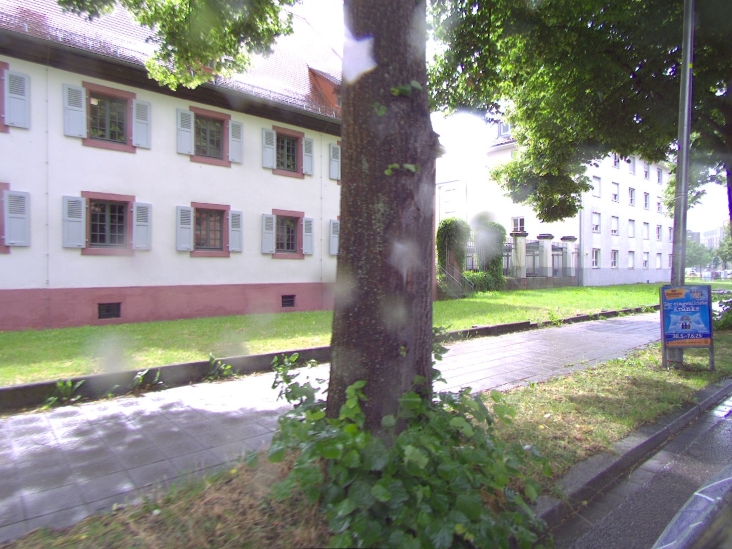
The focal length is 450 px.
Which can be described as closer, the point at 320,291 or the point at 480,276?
the point at 320,291

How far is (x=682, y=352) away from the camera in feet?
22.9

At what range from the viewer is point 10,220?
1125cm

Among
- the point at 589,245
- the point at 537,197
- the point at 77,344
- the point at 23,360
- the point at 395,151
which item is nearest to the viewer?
the point at 395,151

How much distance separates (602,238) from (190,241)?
107ft

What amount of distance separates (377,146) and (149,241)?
12818mm

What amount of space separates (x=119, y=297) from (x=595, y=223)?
33.6 metres

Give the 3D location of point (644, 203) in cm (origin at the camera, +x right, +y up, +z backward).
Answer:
(2524, 618, -4242)

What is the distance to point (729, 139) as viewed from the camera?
11.0 meters

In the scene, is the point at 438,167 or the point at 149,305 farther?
the point at 149,305

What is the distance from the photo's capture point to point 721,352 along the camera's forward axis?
8.08 meters

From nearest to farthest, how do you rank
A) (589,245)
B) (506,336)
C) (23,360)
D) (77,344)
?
(23,360) < (77,344) < (506,336) < (589,245)

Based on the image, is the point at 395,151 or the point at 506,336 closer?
the point at 395,151

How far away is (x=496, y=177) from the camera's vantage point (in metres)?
15.1

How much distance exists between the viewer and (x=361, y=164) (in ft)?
8.70

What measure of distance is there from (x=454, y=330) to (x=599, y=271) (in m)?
30.2

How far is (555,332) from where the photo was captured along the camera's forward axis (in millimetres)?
10201

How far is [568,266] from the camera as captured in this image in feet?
109

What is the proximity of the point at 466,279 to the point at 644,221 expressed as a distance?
2760 cm

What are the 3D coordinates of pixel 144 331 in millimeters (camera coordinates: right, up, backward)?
(-4802, -1179, -9652)

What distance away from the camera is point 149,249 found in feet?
44.6

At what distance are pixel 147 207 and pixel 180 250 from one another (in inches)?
64.2

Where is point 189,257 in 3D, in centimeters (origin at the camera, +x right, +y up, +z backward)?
(-571, 51, -1443)
